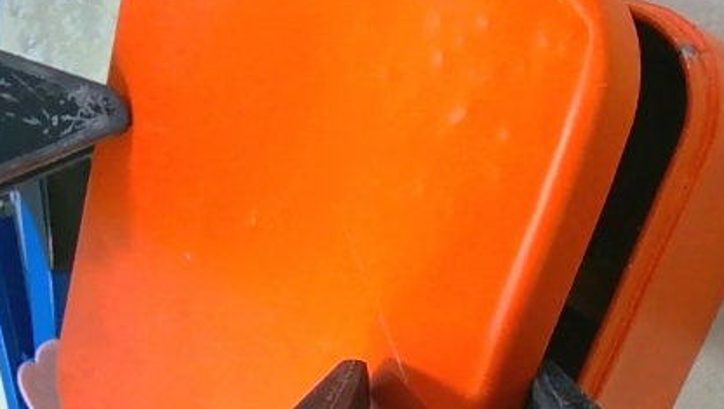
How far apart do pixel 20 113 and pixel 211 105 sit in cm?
6.9

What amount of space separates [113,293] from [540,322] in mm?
166

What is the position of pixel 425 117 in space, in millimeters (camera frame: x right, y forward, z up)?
(12, 138, 15)

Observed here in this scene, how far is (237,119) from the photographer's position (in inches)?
7.60

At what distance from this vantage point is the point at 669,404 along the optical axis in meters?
0.18

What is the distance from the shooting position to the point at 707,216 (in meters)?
0.14

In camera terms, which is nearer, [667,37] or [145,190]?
[667,37]

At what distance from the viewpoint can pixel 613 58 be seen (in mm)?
112

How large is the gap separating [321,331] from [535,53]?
0.07 meters

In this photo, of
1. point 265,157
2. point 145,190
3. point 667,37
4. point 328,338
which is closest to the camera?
point 667,37

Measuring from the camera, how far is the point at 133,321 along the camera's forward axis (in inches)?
9.22

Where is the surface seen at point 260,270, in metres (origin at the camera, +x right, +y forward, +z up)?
(-0.023, 0.181, -0.016)

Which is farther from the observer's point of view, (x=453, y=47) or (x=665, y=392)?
(x=665, y=392)

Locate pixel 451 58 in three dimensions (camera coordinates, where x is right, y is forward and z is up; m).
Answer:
(0.016, 0.134, 0.025)

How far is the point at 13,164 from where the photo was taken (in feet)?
0.76

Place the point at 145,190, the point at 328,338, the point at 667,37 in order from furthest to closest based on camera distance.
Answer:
the point at 145,190 → the point at 328,338 → the point at 667,37

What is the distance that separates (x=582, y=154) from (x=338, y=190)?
5.9 cm

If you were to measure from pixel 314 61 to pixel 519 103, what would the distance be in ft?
0.19

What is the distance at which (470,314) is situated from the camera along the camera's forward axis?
12.6 cm

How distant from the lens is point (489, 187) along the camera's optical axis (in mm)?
125

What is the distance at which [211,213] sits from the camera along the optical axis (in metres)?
0.20

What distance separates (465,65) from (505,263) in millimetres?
35

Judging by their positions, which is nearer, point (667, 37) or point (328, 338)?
point (667, 37)
